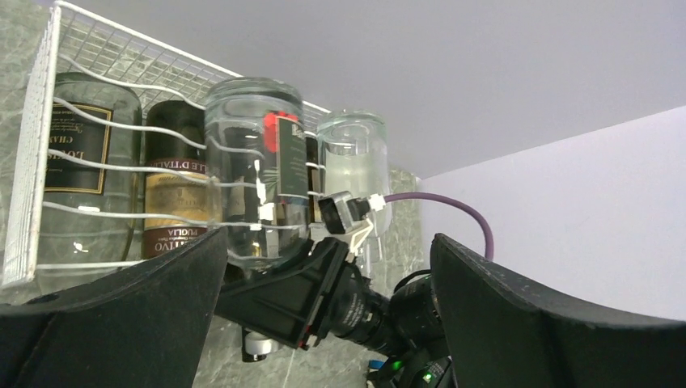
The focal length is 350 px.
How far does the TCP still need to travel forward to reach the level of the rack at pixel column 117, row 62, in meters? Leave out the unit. 0.300
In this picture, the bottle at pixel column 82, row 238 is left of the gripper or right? left
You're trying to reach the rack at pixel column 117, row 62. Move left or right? left
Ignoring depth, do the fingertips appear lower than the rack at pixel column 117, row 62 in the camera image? yes
